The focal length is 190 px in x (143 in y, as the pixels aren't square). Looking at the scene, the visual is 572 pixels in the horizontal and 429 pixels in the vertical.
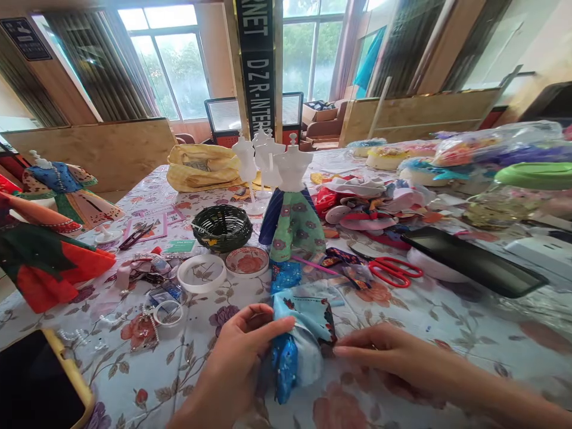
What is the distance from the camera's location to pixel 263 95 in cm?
201.6

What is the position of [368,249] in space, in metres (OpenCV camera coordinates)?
(0.155, 0.092, 0.403)

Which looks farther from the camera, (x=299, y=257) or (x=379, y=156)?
(x=379, y=156)

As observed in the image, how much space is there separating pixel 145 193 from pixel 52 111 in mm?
2499

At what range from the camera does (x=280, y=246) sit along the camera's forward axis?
13.09 inches

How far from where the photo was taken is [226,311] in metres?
0.266

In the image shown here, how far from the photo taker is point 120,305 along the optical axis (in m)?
0.259

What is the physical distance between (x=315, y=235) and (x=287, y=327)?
0.196 m

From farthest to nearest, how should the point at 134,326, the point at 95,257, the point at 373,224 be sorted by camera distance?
the point at 373,224 → the point at 95,257 → the point at 134,326

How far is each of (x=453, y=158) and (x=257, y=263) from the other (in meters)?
0.636

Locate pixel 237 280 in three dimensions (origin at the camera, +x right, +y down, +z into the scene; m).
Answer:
(-0.085, 0.153, 0.318)

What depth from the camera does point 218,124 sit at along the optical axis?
258.4cm

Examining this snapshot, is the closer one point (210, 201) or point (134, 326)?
point (134, 326)

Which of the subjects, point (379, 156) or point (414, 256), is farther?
point (379, 156)

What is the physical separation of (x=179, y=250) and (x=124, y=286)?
0.119 metres

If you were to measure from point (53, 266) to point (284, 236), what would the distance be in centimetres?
38.8

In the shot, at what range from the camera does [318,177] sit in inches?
29.03

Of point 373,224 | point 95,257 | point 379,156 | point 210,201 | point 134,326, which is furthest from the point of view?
point 379,156

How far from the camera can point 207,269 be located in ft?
1.110

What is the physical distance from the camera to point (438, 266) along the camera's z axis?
33.9cm

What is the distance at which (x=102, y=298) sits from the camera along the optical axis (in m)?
0.267

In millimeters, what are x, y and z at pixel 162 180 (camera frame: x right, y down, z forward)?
(-551, -203, 771)

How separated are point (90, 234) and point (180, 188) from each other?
0.325m
